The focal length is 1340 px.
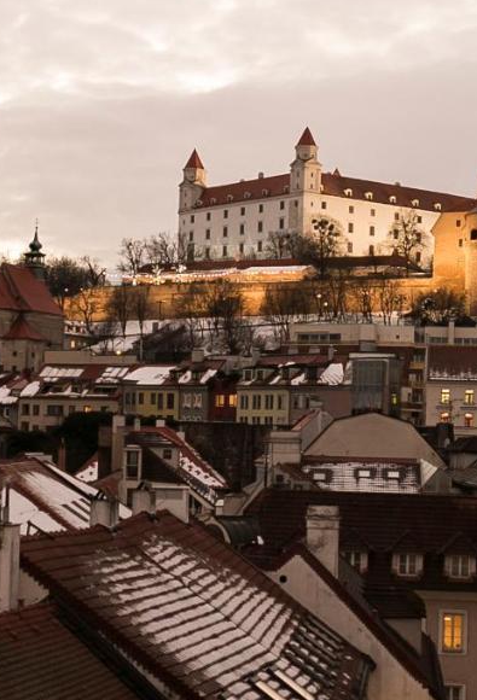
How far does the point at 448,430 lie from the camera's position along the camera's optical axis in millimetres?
76133

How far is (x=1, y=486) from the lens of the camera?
35127 millimetres

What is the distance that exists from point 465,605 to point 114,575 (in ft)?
56.9

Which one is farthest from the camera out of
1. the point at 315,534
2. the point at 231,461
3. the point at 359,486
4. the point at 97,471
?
the point at 231,461

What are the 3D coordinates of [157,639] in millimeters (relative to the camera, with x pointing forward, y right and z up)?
(18373, -1110, -3974)

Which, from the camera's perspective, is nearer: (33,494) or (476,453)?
(33,494)

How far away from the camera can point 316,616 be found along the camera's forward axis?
24549 millimetres

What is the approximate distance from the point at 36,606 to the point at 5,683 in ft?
8.33

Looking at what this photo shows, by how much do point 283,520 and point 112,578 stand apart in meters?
18.2

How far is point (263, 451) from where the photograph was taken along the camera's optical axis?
6455 centimetres

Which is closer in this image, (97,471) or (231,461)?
(97,471)

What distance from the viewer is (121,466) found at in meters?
54.1

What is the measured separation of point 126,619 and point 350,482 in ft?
93.4

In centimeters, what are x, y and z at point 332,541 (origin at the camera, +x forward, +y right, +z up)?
(2651, 186, -379)

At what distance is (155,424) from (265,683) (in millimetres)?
54421

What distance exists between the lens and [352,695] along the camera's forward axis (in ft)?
70.0

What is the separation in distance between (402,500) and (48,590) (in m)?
20.7

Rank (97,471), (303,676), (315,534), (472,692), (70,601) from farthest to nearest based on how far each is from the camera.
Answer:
(97,471) → (472,692) → (315,534) → (303,676) → (70,601)

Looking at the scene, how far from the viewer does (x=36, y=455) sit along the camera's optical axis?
148ft

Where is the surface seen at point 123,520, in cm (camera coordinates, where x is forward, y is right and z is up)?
(2397, -205, -306)

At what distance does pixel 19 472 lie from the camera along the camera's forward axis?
1511 inches

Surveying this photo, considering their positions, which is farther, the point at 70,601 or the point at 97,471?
the point at 97,471

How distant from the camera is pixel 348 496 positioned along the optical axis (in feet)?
125
